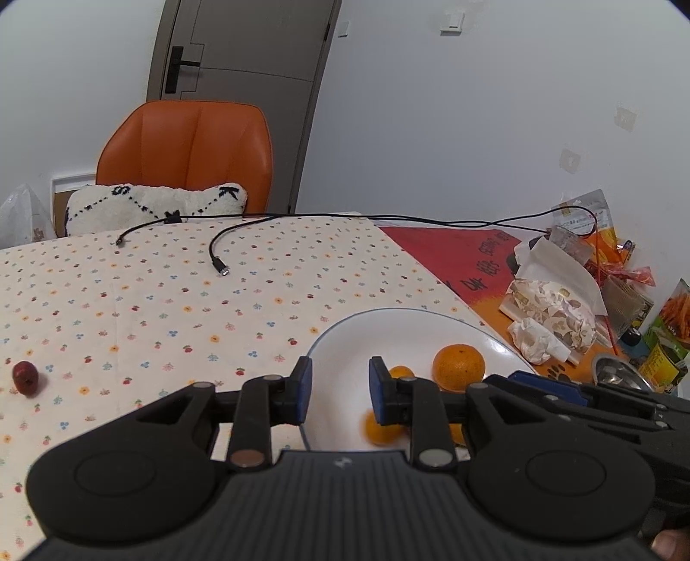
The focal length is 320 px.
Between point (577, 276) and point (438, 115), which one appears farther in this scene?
point (438, 115)

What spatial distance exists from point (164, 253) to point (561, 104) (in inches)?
36.22

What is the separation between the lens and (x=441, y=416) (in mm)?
79

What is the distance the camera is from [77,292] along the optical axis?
0.795 feet

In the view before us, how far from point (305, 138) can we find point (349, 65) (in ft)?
1.630

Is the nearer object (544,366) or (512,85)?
(544,366)

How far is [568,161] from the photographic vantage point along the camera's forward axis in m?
0.611

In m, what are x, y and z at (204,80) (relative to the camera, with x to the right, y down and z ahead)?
(-0.648, -0.974, 1.170)

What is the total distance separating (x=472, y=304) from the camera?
15.74 inches

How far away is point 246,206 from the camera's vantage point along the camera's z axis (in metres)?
0.712

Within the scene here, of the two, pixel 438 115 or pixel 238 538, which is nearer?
pixel 238 538

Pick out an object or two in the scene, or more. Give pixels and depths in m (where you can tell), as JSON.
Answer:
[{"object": "orange chair", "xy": [186, 147], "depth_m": 0.703}, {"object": "dark red fruit", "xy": [26, 378]}, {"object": "white plate", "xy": [345, 324], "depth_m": 0.242}]

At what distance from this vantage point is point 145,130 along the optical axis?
637 mm

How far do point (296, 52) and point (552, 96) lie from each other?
126.8 cm

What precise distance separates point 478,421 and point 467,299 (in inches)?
13.98

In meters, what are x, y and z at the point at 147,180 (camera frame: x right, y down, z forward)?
(-0.506, -0.280, 0.685)

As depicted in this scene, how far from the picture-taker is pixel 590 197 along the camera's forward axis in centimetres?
53.2

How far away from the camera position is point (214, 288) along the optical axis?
0.306 meters
